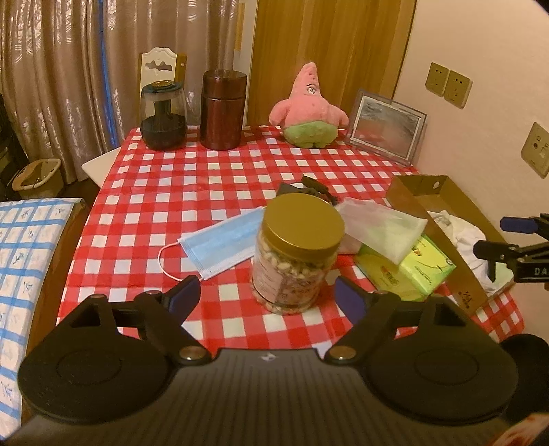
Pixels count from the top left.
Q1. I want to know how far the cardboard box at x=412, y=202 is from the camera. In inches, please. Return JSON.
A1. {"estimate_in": 18.2}

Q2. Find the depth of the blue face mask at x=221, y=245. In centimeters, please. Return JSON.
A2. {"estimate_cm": 40.6}

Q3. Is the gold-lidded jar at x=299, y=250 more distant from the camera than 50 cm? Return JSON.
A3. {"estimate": false}

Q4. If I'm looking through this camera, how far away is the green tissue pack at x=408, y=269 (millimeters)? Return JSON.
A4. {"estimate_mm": 301}

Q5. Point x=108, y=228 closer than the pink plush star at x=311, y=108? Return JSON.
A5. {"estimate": true}

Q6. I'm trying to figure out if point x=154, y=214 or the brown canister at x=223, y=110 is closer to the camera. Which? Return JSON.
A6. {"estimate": "point x=154, y=214"}

